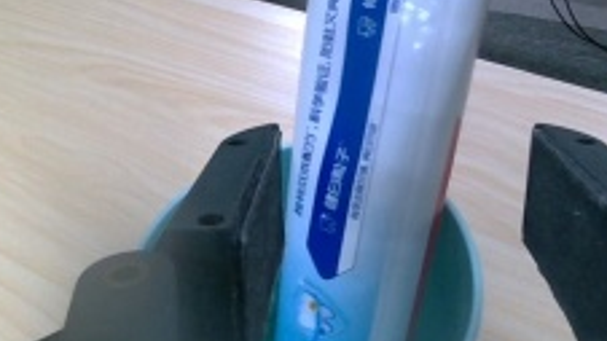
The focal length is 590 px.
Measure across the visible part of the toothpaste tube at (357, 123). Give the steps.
Actual size ~ 3.9 cm
Endpoints: (297, 115), (454, 138)
Apparent size = sqrt((454 - 297)**2 + (138 - 115)**2) = 159 px
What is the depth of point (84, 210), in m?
0.296
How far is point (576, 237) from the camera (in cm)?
8.6
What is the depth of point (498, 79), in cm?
33.9
